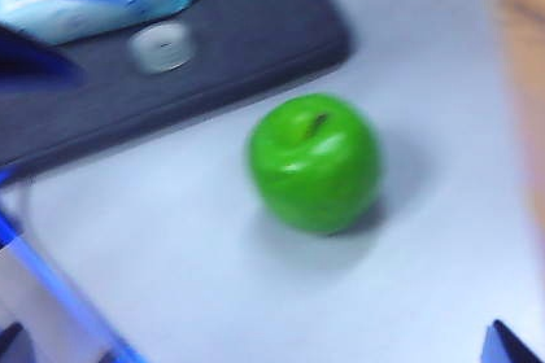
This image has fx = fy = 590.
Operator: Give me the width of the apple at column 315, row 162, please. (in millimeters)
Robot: The apple at column 315, row 162: about 82 millimeters.
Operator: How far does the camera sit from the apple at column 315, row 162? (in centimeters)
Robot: 32.3 centimeters, roughly.
